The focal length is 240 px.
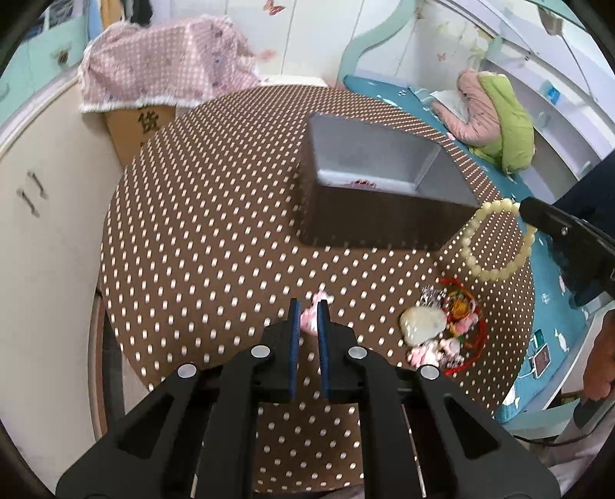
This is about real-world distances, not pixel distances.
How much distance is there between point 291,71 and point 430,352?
5.380 ft

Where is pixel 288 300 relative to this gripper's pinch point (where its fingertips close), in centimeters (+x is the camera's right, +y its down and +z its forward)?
(-1.3, 0.2, 3.2)

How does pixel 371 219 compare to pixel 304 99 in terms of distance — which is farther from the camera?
pixel 304 99

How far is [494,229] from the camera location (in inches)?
9.96

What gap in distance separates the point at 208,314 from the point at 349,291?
10.4 centimetres

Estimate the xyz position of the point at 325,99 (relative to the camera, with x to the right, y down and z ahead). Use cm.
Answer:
(3.1, -26.0, 35.5)

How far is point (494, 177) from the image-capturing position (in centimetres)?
94.2

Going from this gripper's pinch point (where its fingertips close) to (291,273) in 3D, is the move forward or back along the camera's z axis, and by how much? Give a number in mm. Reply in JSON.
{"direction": "forward", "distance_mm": 44}

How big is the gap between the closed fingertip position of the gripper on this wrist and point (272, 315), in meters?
0.04

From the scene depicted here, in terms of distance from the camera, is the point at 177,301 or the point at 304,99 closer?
the point at 177,301

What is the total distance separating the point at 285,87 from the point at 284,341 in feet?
1.44

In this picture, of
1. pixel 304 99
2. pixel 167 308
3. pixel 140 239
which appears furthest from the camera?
pixel 304 99

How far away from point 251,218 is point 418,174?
190 millimetres

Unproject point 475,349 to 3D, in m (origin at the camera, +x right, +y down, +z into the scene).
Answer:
(0.152, 0.092, 0.159)

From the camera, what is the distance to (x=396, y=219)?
0.16 meters

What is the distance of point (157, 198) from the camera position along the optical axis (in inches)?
7.46

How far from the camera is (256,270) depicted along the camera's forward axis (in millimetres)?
172

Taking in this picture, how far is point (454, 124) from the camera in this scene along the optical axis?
1.04m

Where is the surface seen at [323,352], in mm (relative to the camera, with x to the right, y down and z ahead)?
(6, 39, 82)

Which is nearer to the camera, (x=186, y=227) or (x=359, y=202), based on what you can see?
(x=359, y=202)

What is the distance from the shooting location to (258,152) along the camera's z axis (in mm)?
244

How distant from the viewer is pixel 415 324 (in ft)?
0.50

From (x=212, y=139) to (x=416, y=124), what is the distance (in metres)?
0.36

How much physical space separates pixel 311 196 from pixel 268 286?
0.230 ft

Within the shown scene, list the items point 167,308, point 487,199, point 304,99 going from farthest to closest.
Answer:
point 304,99
point 487,199
point 167,308

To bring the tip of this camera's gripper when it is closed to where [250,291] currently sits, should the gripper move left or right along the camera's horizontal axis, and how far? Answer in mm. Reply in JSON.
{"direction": "left", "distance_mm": 40}

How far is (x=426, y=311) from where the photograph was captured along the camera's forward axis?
162mm
